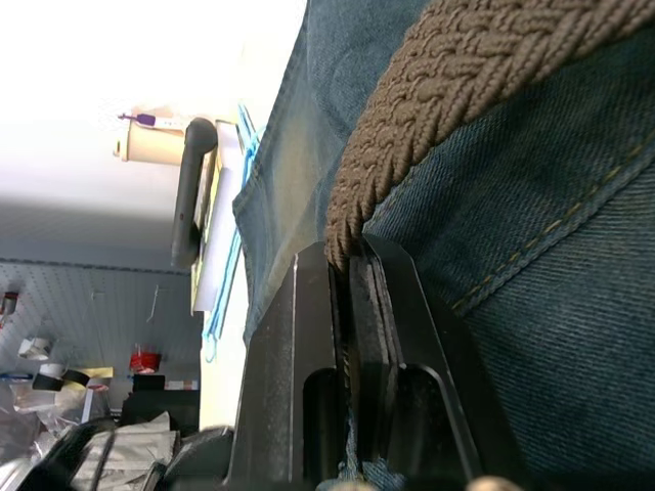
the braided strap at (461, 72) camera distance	6 centimetres
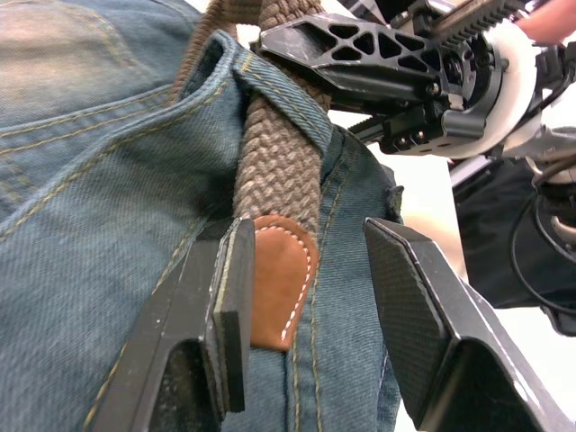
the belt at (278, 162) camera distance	11 centimetres
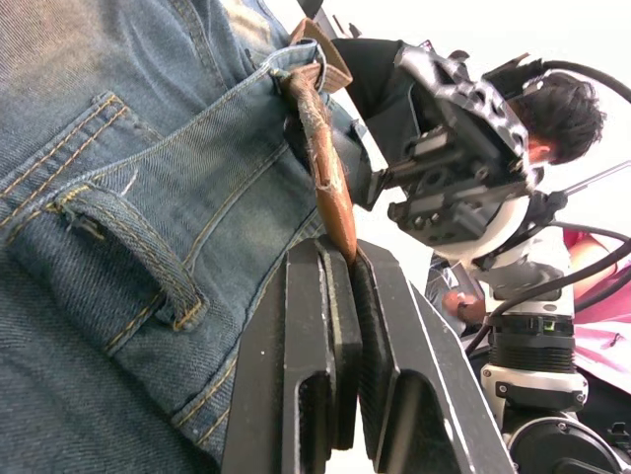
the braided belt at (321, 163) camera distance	8 centimetres
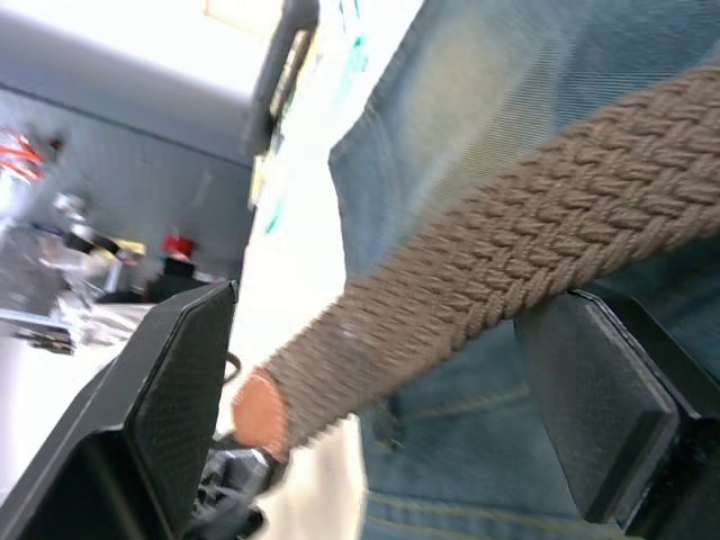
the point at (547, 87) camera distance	16 centimetres
